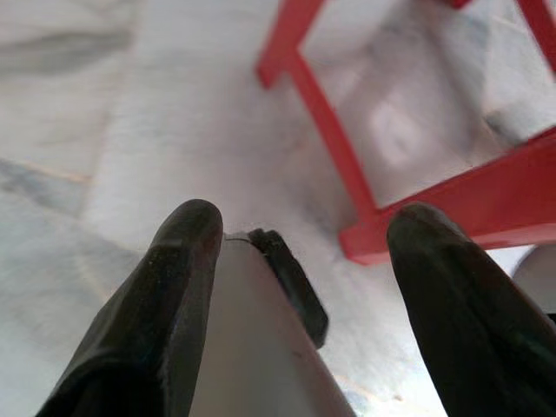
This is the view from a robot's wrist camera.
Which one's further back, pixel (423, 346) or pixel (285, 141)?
Farther: pixel (285, 141)
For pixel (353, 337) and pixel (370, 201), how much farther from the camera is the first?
Pixel (353, 337) is 0.11 m farther back.
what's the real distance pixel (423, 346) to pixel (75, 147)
The distance is about 0.52 m.
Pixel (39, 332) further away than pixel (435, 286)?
Yes.
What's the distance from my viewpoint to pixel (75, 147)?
Somewhere near 0.48 m.
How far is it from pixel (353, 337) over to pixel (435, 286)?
The distance is about 0.46 m.
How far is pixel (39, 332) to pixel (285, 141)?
About 0.41 m, straight-line.
